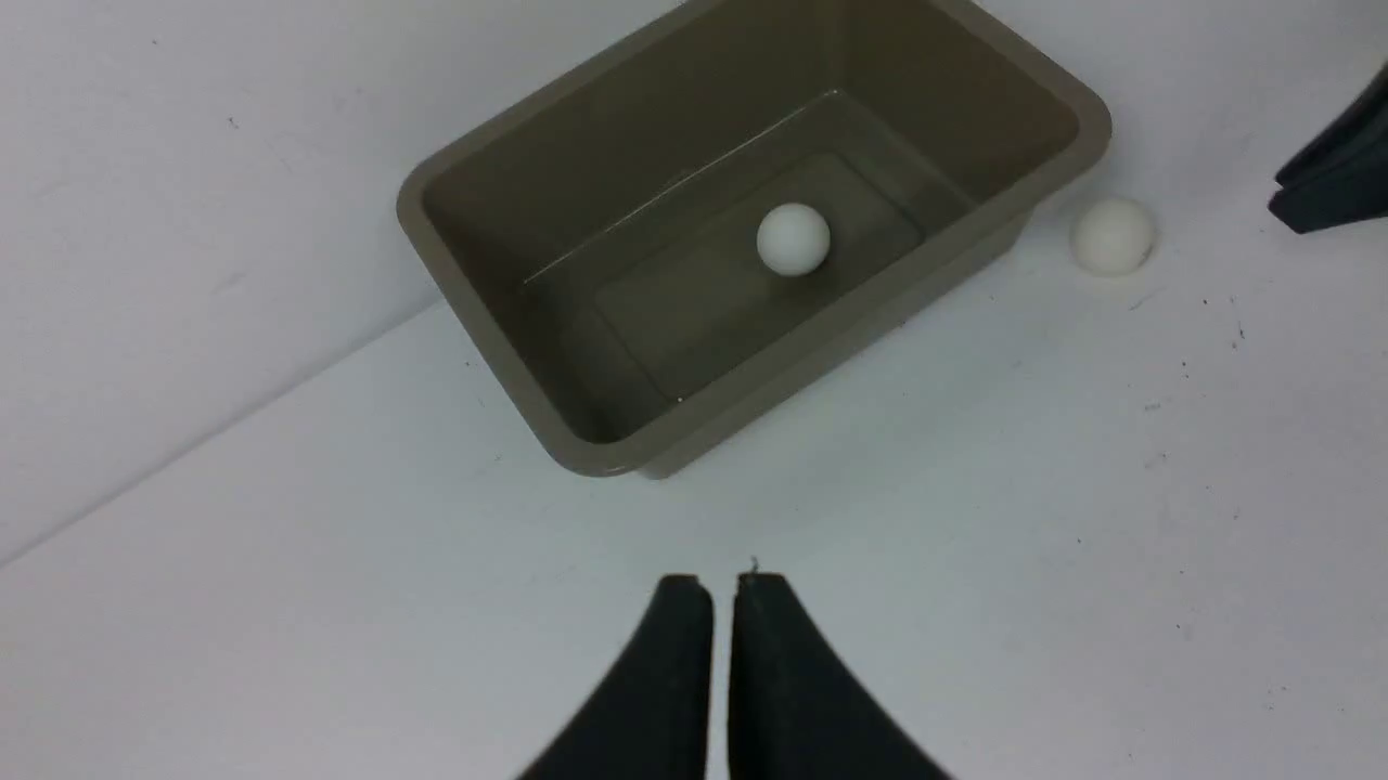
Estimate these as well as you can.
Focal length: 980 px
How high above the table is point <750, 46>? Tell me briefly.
It's 66 millimetres up.

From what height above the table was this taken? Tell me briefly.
The camera is at 448 millimetres.

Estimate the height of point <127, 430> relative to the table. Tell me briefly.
Its height is 37 millimetres.

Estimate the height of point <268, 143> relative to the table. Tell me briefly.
It's 146 millimetres up.

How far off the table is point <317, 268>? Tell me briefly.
Its height is 66 millimetres.

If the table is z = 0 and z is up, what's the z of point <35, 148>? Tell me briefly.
Its height is 199 millimetres.

